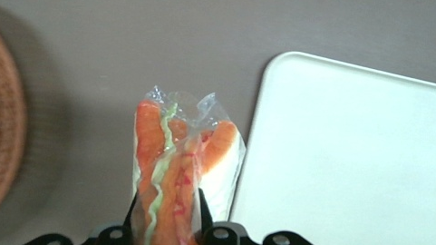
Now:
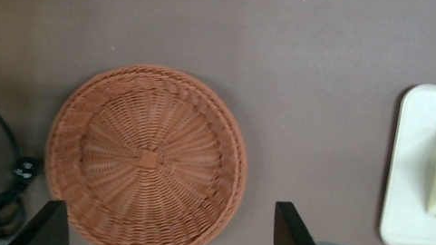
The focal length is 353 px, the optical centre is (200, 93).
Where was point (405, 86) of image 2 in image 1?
[273, 53]
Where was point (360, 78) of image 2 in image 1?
[212, 33]
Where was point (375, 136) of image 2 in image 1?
[227, 115]
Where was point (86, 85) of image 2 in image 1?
out of view
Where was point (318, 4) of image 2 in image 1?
out of view
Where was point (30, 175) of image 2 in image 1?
out of view
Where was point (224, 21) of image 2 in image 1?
out of view
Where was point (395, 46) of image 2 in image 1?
out of view
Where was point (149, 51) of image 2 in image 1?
out of view
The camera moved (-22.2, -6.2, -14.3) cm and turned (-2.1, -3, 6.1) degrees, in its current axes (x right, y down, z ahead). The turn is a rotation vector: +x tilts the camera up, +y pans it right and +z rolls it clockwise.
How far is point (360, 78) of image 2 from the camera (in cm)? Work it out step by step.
In image 1: (212, 33)
Lens distortion: small
Corrected for the turn = (212, 33) rotated by (2.1, 3, -6.1) degrees = (223, 18)
Disparity in x = 223 - 360 = -137 px
Pixels from centre = 223 - 200 = 23 px
Depth = (focal length × move right - pixels from centre × move ahead) / disparity = (353 × (-22.2) - 23 × (-14.3)) / (-137) = (-7836.6 - (-328.9)) / (-137) = -7507.7 / (-137) = 54.8 cm
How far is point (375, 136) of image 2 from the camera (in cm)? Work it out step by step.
In image 1: (227, 115)
Lens distortion: small
Corrected for the turn = (227, 115) rotated by (2.1, 3, -6.1) degrees = (247, 98)
Disparity in x = 247 - 375 = -128 px
Pixels from centre = 247 - 200 = 47 px
Depth = (focal length × move right - pixels from centre × move ahead) / disparity = (353 × (-22.2) - 47 × (-14.3)) / (-128) = (-7836.6 - (-672.1)) / (-128) = -7164.5 / (-128) = 56.0 cm
